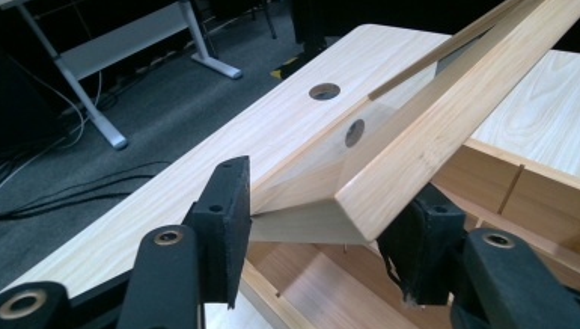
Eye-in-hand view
At what distance from the camera does the spot at pixel (383, 70) appear? [meters] Format: JSON
Answer:
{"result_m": 0.55}
At what distance from the camera does the spot at pixel (14, 127) appear? [meters] Format: JSON
Answer:
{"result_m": 1.52}
At what distance from the camera does the spot at pixel (443, 270) appear? [meters] Format: JSON
Answer:
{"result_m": 0.08}
At what distance from the camera does the spot at pixel (164, 258) appear? [meters] Format: JSON
Answer:
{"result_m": 0.06}
At what distance from the camera does the spot at pixel (109, 135) appear? [meters] Format: JSON
Answer:
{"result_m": 1.63}
